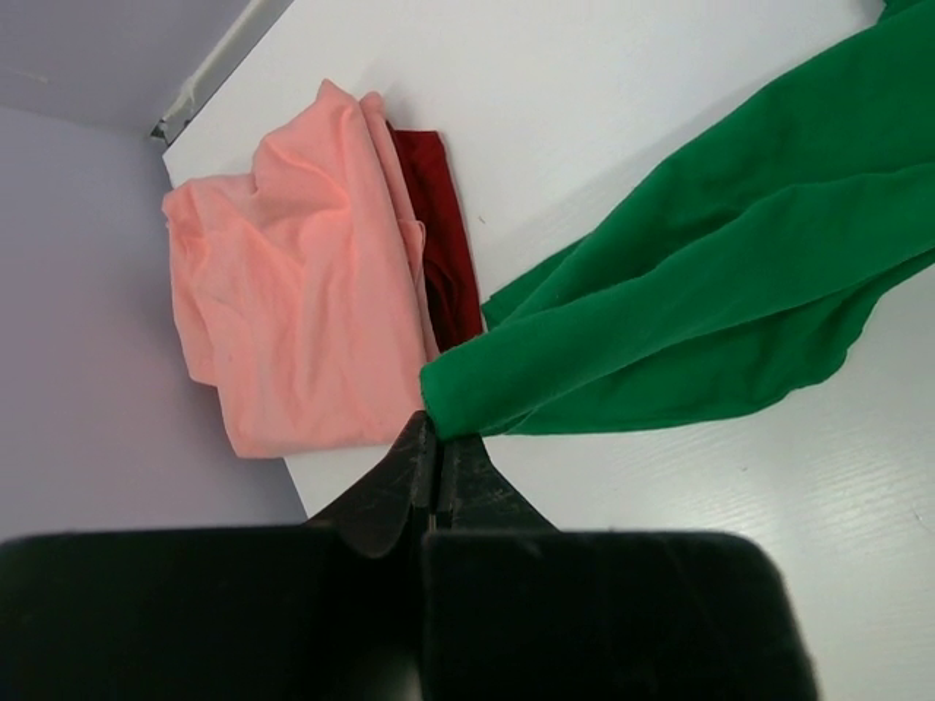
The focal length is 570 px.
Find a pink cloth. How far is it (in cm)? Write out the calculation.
Location: (300, 305)
Edges: (283, 128), (319, 447)
Size in pixels = √((319 − 283)² + (447 − 128)²) = 321 px
Real size ≈ 22.8 cm
Depth = focal length × real size ÷ size in pixels = 570 × 22.8 ÷ 321 = 40.5 cm
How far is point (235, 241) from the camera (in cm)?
44.0
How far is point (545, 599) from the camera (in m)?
0.031
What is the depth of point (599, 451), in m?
0.372
